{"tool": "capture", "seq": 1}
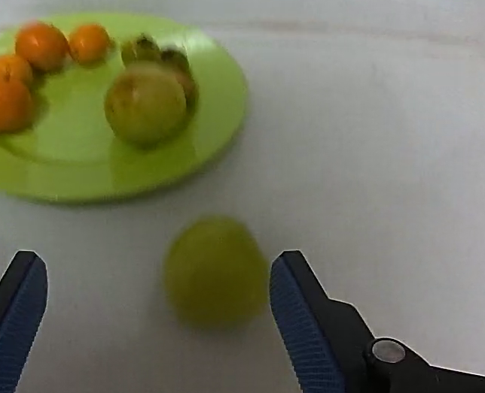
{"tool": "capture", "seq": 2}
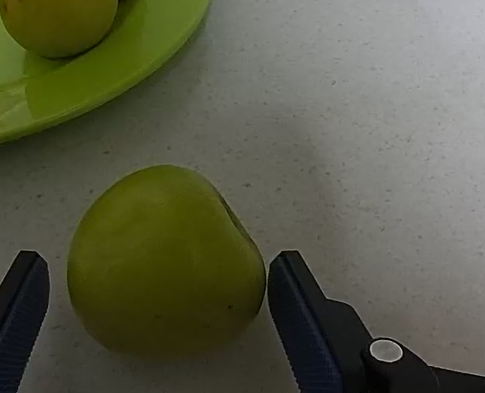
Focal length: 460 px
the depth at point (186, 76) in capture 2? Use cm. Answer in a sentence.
Seen from the camera, point (186, 76) in capture 2 lies at a depth of 18.7 cm.
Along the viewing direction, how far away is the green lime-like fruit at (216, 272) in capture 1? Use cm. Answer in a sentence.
Along the camera's viewing axis, the green lime-like fruit at (216, 272) in capture 1 is 18.4 cm out.
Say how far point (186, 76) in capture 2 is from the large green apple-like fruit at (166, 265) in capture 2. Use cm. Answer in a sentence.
Measured point to point, point (186, 76) in capture 2 and the large green apple-like fruit at (166, 265) in capture 2 are 11.4 cm apart.
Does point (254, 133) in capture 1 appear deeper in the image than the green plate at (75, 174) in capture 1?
yes
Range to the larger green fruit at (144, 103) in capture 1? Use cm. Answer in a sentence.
The camera is separated from the larger green fruit at (144, 103) in capture 1 by 25.3 cm.
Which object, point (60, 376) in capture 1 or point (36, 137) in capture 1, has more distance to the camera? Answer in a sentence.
Measured from the camera, the farther of point (60, 376) in capture 1 and point (36, 137) in capture 1 is point (36, 137) in capture 1.
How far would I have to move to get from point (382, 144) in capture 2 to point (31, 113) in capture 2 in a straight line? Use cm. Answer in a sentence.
A straight line from point (382, 144) in capture 2 to point (31, 113) in capture 2 would be 13.4 cm long.
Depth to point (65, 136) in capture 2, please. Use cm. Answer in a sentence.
Along the camera's viewing axis, point (65, 136) in capture 2 is 16.3 cm out.
